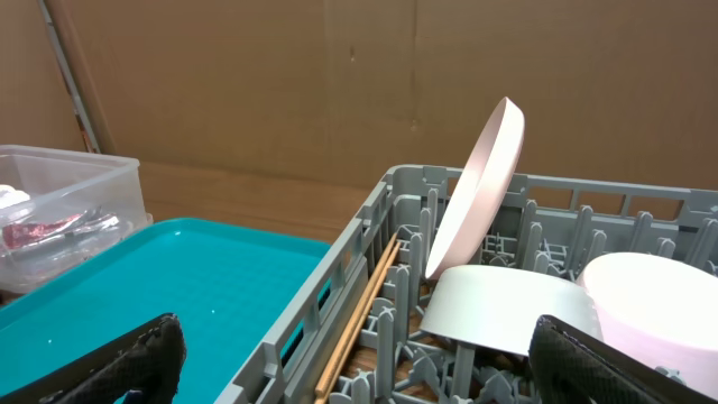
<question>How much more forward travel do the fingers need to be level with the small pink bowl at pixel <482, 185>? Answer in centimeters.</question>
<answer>16.9</answer>
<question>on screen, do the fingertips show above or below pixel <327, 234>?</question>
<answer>below</answer>
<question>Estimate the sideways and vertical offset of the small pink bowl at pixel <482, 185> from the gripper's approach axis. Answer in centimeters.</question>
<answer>right by 9.0, down by 2.7</answer>
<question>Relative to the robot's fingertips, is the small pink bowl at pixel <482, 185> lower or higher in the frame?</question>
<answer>higher</answer>
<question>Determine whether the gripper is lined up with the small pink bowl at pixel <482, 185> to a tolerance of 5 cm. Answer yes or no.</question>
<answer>no</answer>
